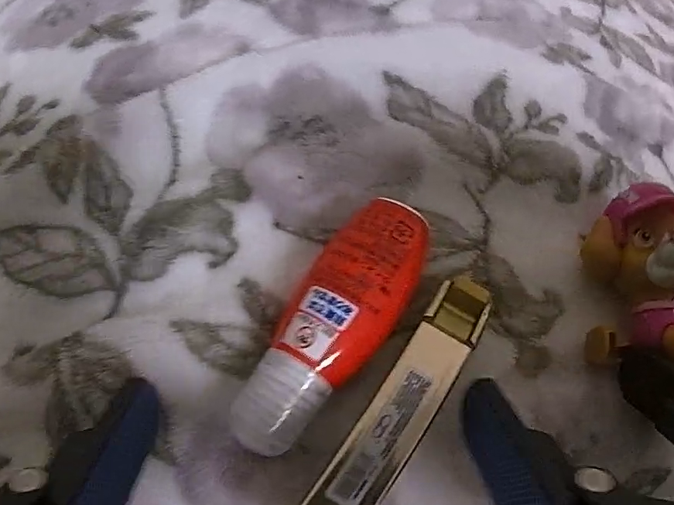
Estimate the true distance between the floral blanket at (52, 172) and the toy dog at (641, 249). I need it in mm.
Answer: 196
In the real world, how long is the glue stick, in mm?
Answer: 76
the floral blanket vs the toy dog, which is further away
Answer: floral blanket
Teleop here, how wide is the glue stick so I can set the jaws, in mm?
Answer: 24
